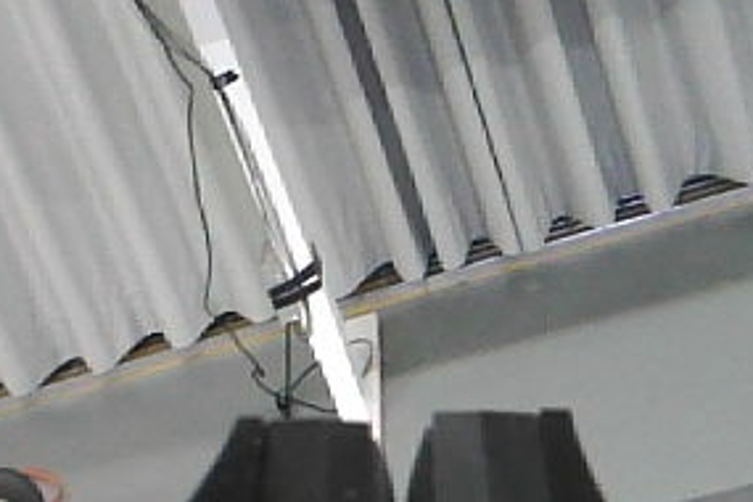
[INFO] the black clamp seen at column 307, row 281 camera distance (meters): 1.87
